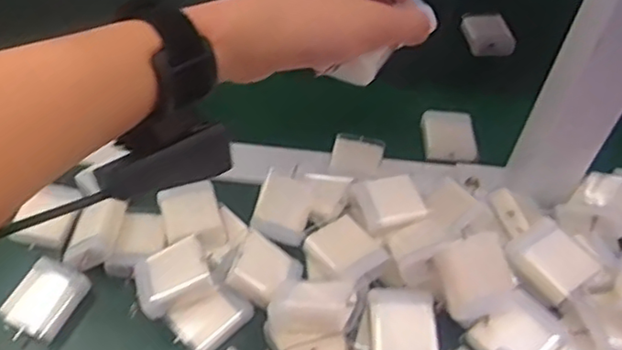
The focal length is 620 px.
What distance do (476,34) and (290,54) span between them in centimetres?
36.7

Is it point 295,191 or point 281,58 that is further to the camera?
point 295,191

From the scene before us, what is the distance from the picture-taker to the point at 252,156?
0.521 metres

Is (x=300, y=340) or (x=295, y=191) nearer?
(x=300, y=340)

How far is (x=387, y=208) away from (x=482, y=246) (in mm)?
79

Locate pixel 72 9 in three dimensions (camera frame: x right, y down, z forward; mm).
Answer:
(-309, -215, 773)

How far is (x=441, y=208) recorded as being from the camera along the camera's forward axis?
462 mm

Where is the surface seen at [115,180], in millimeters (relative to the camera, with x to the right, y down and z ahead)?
(-100, 3, 310)

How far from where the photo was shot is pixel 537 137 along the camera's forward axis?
1.664 ft

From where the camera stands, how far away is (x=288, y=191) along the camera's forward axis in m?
0.461

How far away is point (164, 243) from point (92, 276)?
0.196ft

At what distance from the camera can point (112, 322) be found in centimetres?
42.7

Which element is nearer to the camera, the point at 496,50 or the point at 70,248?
the point at 70,248

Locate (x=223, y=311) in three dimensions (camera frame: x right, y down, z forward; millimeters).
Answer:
(-59, 90, 412)

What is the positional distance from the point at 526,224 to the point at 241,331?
8.20 inches

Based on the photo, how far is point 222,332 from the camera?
406mm

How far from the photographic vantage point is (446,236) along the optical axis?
427mm

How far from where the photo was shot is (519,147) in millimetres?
519

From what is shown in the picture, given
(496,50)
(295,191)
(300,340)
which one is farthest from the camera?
(496,50)

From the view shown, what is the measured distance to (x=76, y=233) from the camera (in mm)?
441

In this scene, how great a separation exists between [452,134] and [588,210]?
0.127 meters

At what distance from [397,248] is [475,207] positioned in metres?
0.074

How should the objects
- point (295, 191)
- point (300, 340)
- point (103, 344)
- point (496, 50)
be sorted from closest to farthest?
point (300, 340), point (103, 344), point (295, 191), point (496, 50)
